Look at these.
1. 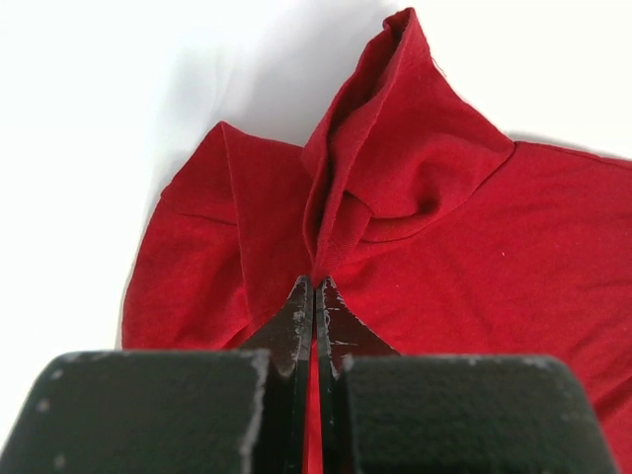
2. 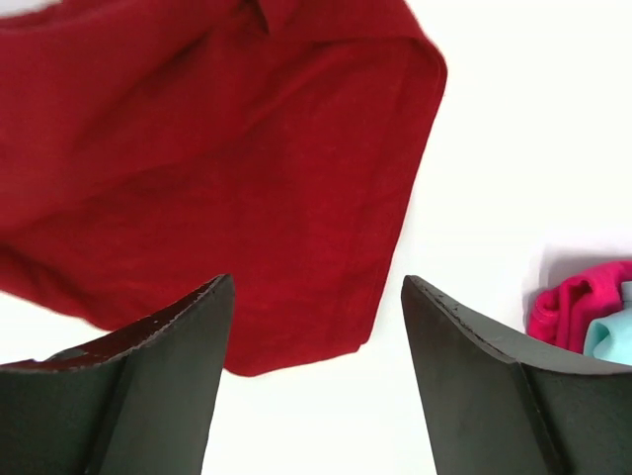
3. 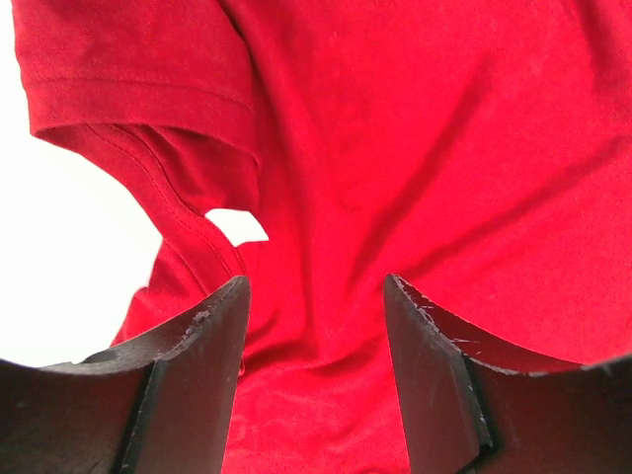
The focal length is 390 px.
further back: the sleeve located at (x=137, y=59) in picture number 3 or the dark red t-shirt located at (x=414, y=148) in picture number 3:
The dark red t-shirt
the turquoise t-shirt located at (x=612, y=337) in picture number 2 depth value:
9.9 inches
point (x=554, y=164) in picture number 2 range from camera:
11.4 inches
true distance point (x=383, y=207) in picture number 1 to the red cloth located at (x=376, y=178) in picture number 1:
0.7 inches
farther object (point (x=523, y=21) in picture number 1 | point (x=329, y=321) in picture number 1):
Point (x=523, y=21) in picture number 1
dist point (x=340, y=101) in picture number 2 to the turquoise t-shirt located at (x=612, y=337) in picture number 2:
9.4 inches
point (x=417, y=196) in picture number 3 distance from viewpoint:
8.5 inches
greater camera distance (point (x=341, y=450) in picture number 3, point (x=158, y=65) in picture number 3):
Point (x=341, y=450) in picture number 3
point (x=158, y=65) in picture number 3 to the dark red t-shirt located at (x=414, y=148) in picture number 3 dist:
5.2 inches
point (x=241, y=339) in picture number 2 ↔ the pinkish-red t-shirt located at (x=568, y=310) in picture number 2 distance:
9.5 inches
